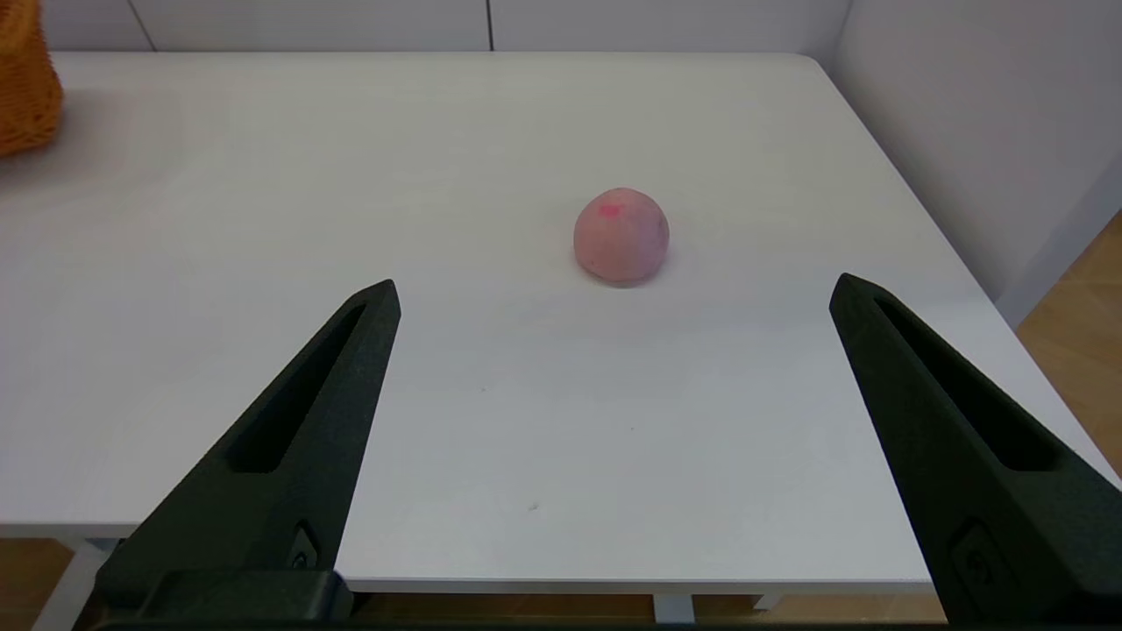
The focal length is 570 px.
Width-wise, the peach comes in at 0.062 metres.
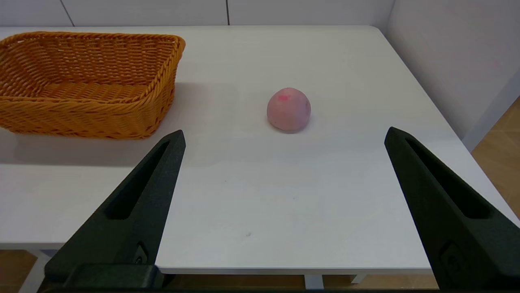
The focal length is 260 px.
Width-wise, the pale pink peach comes in at 0.062 metres.
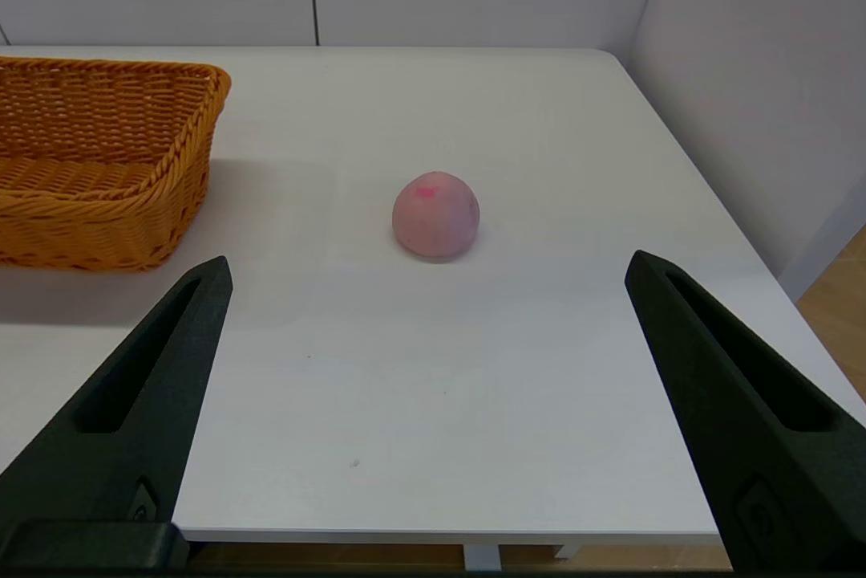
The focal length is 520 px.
Width-wise, the small pale pink peach comes in at 0.062 metres.
